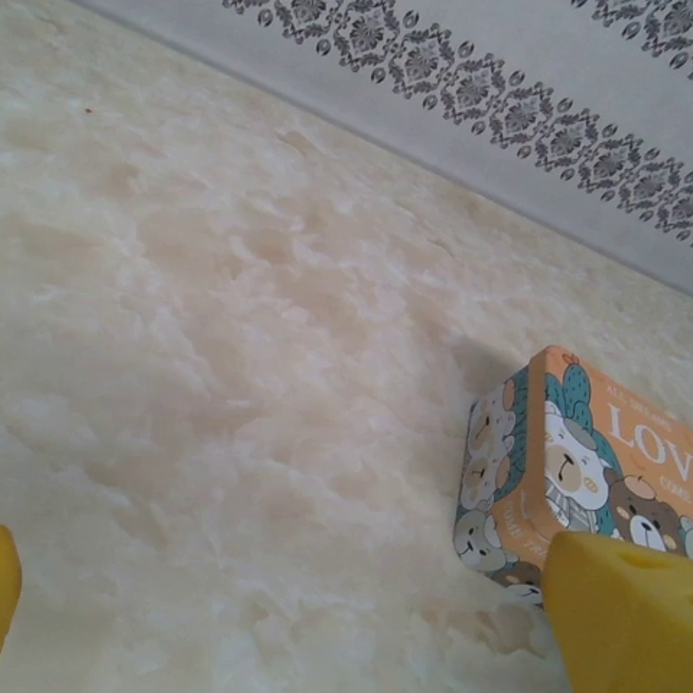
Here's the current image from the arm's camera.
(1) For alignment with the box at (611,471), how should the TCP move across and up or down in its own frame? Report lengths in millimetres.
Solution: 177 millimetres to the right / 118 millimetres down
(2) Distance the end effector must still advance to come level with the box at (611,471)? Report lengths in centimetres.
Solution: ~17.4 centimetres
